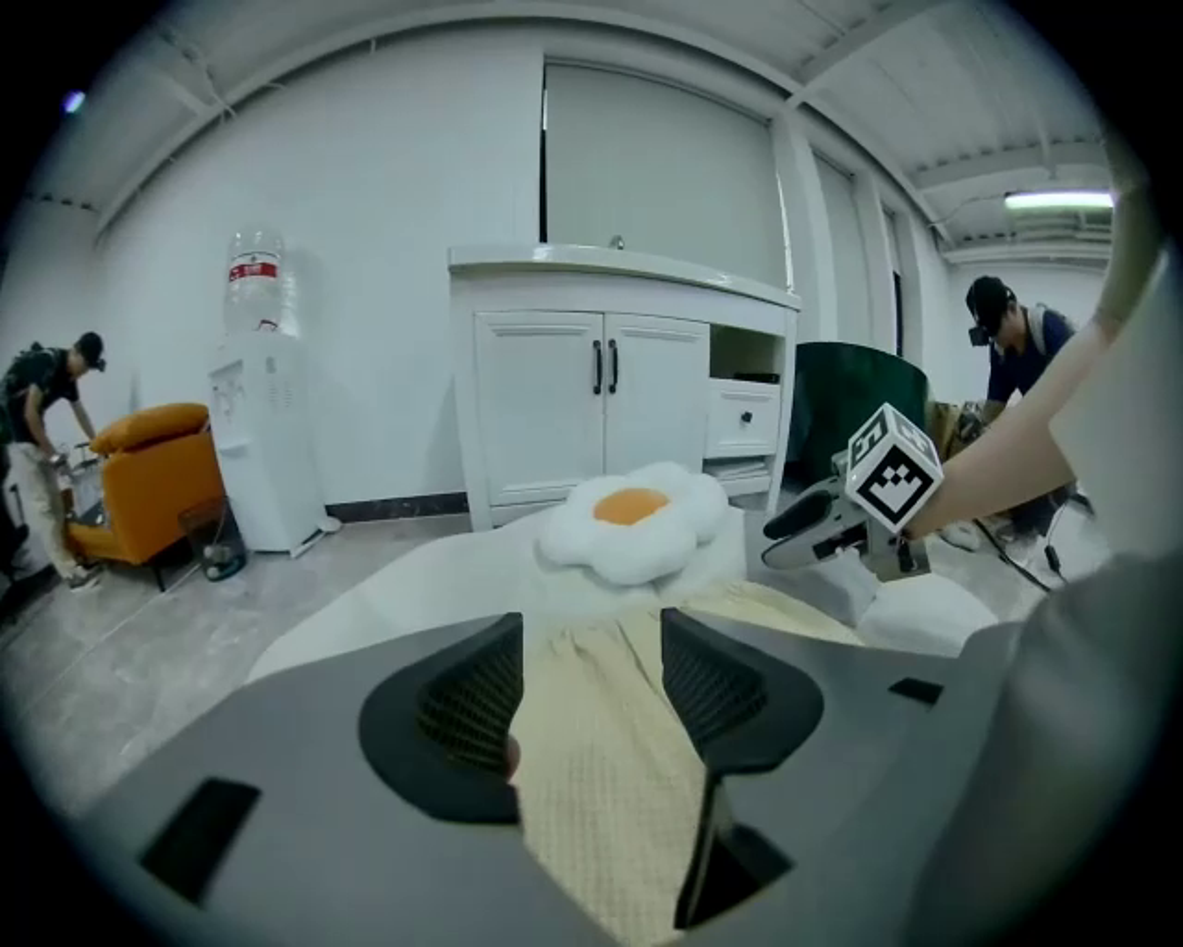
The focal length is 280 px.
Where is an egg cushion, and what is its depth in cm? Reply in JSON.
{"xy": [634, 528], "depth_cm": 40.3}
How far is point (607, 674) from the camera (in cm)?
23.8
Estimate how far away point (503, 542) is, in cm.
47.2
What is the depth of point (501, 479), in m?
0.642
